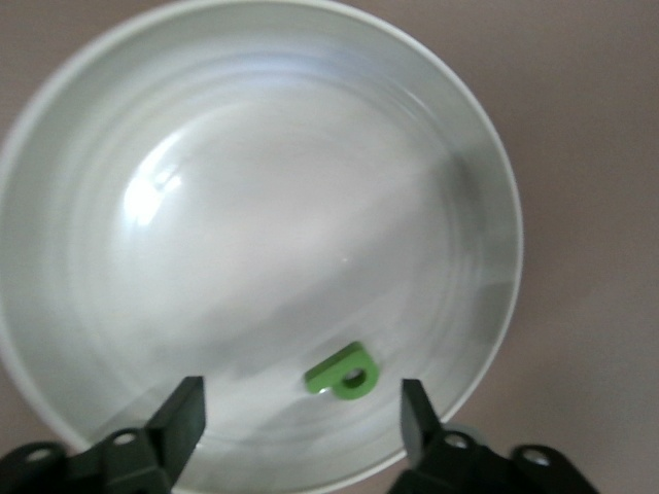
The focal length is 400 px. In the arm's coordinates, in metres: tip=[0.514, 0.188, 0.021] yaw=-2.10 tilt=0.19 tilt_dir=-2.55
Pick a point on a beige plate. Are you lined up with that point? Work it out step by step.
Beige plate: at (94, 124)
Spot straight below the gripper: (300, 368)
Error right in the picture ≈ -0.069 m
Error up in the picture ≈ 0.107 m
Picture right, in the arm's axes = (cos(yaw), sin(yaw)) = (cos(-2.10), sin(-2.10)) = (-0.505, -0.863)
Picture up, in the arm's axes = (-sin(yaw), cos(yaw)) = (0.863, -0.505)
Move = error right * picture right + error up * picture up = -0.069 * (-0.505, -0.863) + 0.107 * (0.863, -0.505) = (0.127, 0.006) m
Target = tip + move = (0.514, 0.188) + (0.127, 0.006) = (0.641, 0.194) m
Length of the move = sqrt(0.127^2 + 0.006^2) = 0.127 m
Lined up (within 0.02 m)? 0.127 >= 0.02, so no
